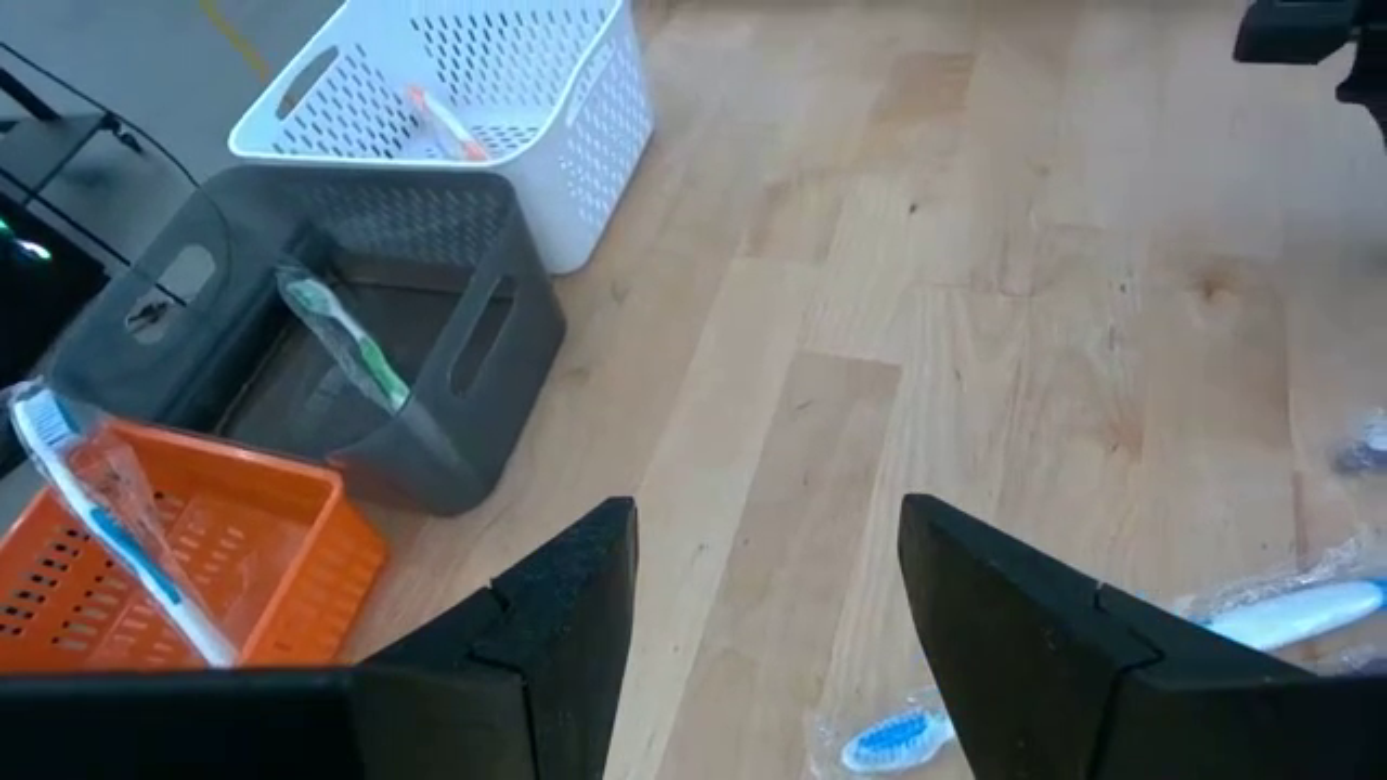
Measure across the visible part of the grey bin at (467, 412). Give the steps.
Actual size ≈ 20.9 cm
Opposite edges: (130, 262), (551, 365)
Size in the image = √((551 - 130)² + (365 - 262)²) = 433 px
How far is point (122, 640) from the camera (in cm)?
31.6
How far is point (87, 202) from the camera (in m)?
2.26
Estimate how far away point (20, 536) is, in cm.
29.2
